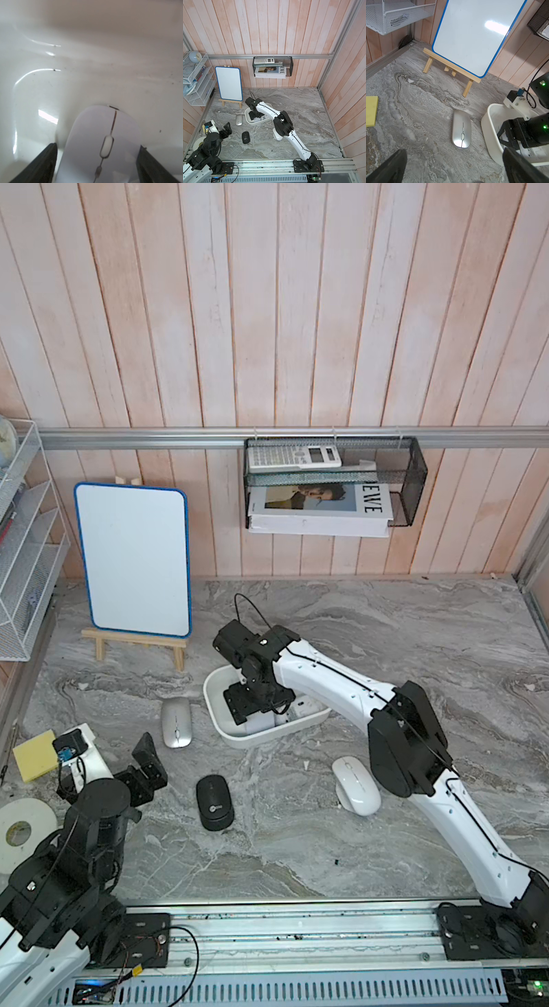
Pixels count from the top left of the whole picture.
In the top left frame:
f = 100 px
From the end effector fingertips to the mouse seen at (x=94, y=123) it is 3 centimetres.
